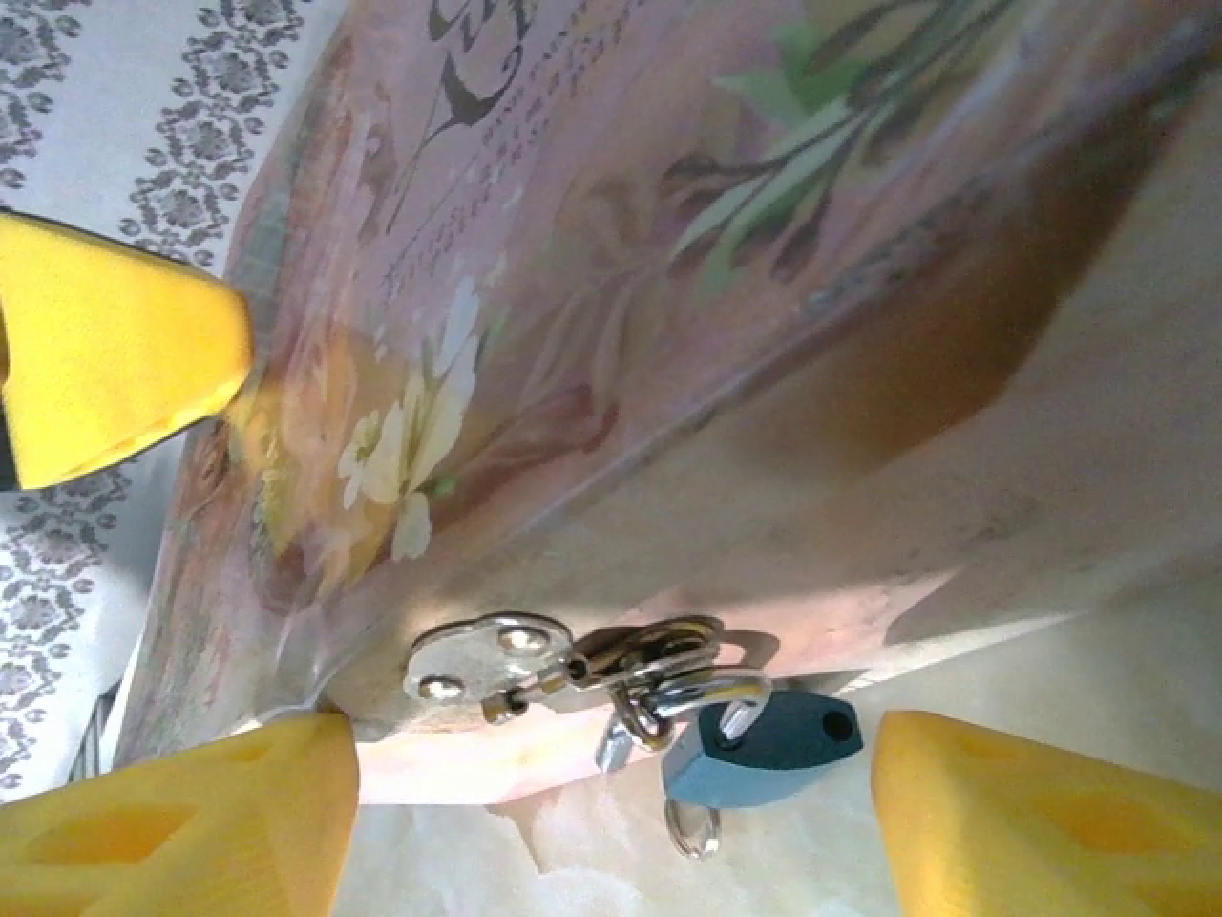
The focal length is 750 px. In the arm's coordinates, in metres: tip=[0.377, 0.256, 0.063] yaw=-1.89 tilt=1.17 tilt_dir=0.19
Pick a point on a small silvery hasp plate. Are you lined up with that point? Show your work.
Small silvery hasp plate: pixel (472, 654)
Where the gripper would land if lowered vertically: (700, 759)
Gap right in the picture ≈ 0.007 m, after correcting for the viewing angle (in raw pixels, the point is left of the landing spot)
Gap up in the picture ≈ 0.007 m
Picture right, in the arm's axes = (cos(yaw), sin(yaw)) = (cos(-1.89), sin(-1.89)) = (-0.314, -0.949)
Picture up, in the arm's axes = (-sin(yaw), cos(yaw)) = (0.949, -0.314)
Move = gap right × picture right + gap up × picture up = 0.007 × (-0.314, -0.949) + 0.007 × (0.949, -0.314) = (0.004, -0.009) m
Goal = tip + move = (0.377, 0.256) + (0.004, -0.009) = (0.381, 0.247) m
Distance to move = √(0.004² + (-0.009)²) = 0.010 m
Lined up (within 0.02 m)? 0.010 < 0.02, so yes
